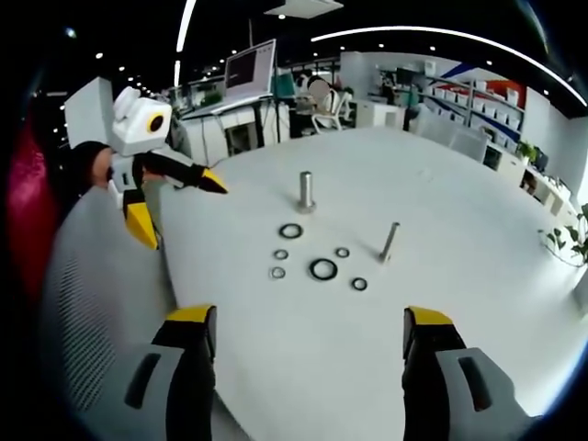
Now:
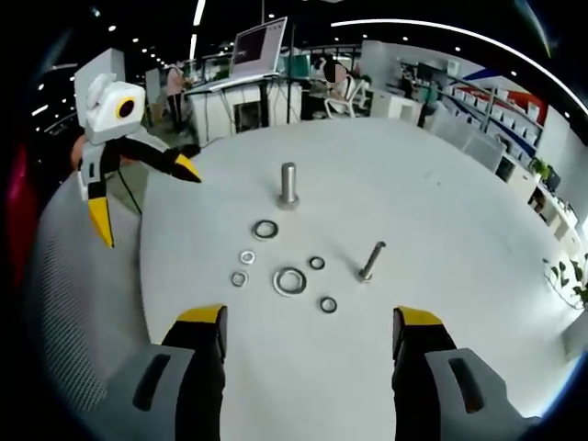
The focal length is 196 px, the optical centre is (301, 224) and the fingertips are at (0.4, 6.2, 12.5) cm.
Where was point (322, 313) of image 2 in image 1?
[354, 291]
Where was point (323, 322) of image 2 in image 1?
[357, 299]
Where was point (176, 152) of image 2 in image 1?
[201, 167]
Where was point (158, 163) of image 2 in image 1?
[184, 176]
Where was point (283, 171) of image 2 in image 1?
[301, 179]
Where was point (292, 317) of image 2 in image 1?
[329, 298]
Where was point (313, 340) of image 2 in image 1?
[352, 314]
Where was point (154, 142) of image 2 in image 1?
[180, 158]
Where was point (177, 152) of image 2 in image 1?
[202, 167]
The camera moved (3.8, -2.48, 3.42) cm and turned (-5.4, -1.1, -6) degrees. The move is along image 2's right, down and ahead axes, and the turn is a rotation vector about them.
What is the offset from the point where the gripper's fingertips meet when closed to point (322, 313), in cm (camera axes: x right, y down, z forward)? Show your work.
Match in image 1: (354, 291)
Lens distortion: small
Corrected for the turn = (354, 291) rotated by (5.4, 1.1, 6) degrees = (350, 276)
Shift in y = 276 - 313 = -37 px
Pixels from centre = 276 - 224 = 52 px
Depth = (focal length · move down - pixels from centre · move ahead) / shift = (196 · (-2.48) - 52 · 3.42) / (-37) = (-486.08 - 177.84) / (-37) = -663.92 / (-37) = 17.9 cm
Right of the camera ≈ 2.0 cm
Down from the camera ≈ 8.8 cm
Offset = (right, down, depth) - fingertips = (2.0, 8.8, 17.9) - (0.4, 6.2, 12.5) = (1.6, 2.6, 5.4) cm
Would closing now pinch that exact spot? no
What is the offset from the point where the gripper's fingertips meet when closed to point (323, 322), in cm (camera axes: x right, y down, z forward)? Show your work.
Match in image 1: (357, 299)
Lens distortion: too large to triangulate
Depth by eye ≈ 16.8 cm
Right of the camera ≈ 2.1 cm
Down from the camera ≈ 9.3 cm
Offset = (right, down, depth) - fingertips = (2.1, 9.3, 16.8) - (0.4, 6.2, 12.5) = (1.7, 3.1, 4.3) cm
Would closing now pinch that exact spot? no
